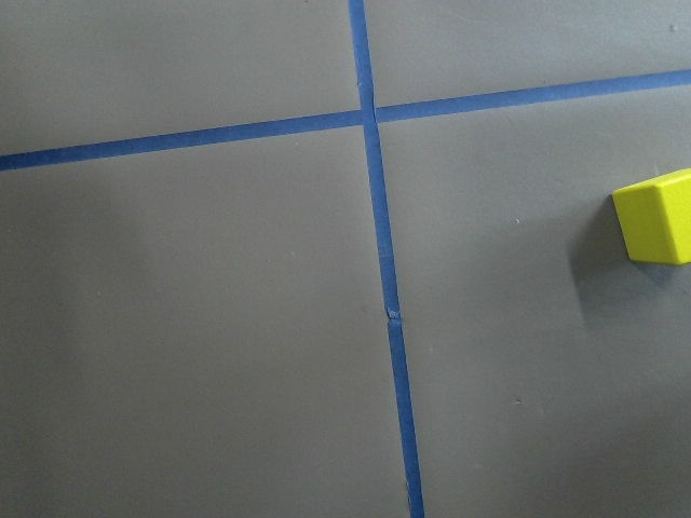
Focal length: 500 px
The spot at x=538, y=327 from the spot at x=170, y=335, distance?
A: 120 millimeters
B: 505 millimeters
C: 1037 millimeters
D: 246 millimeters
D
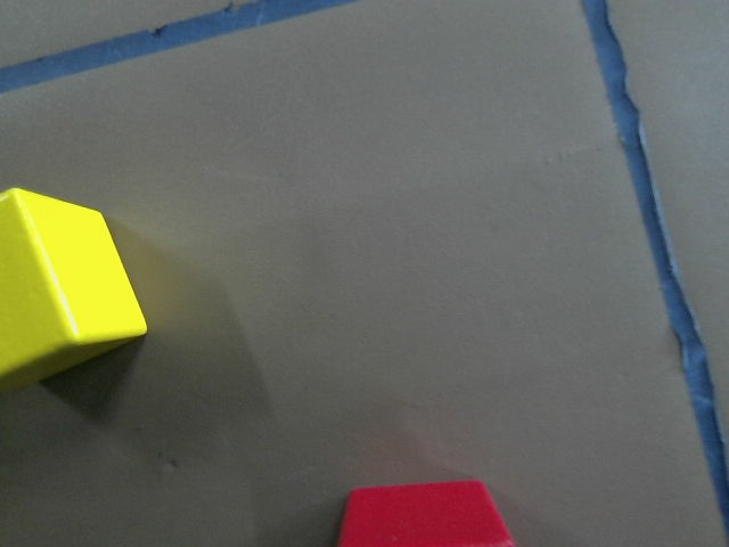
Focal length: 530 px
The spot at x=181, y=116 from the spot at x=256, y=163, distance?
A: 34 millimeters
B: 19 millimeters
A
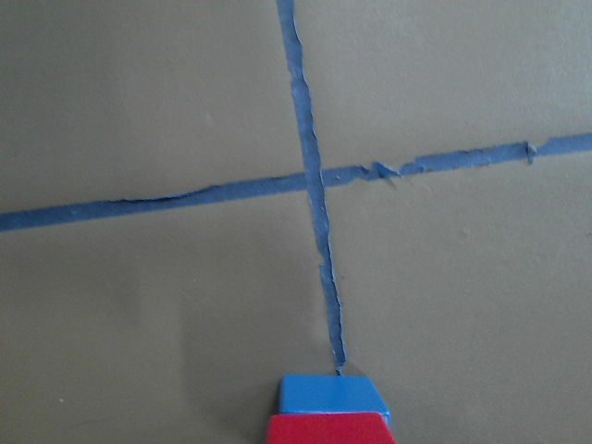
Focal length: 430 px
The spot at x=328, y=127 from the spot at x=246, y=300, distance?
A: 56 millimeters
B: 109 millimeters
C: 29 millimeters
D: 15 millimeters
B
